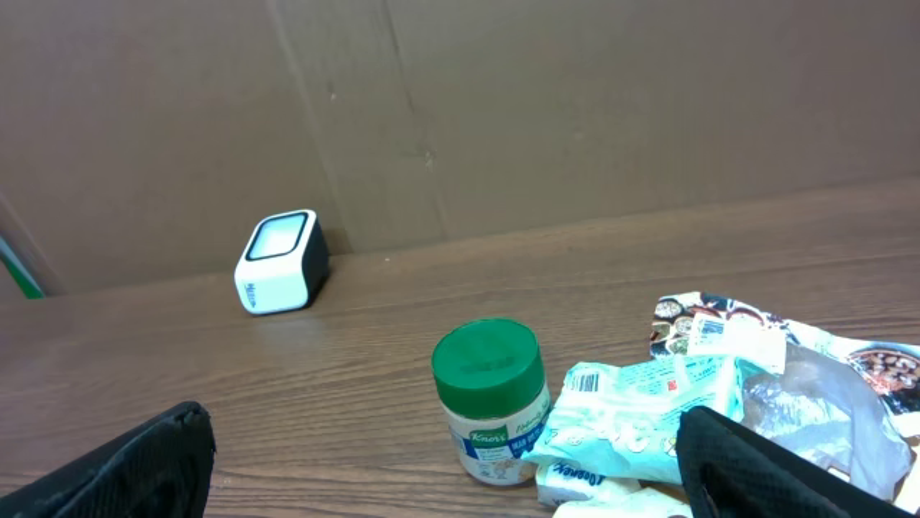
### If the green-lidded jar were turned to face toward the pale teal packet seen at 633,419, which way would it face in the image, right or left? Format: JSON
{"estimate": "right"}

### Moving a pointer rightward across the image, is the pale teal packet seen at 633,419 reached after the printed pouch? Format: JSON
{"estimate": "no"}

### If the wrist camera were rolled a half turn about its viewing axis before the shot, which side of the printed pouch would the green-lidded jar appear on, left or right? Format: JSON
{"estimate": "right"}

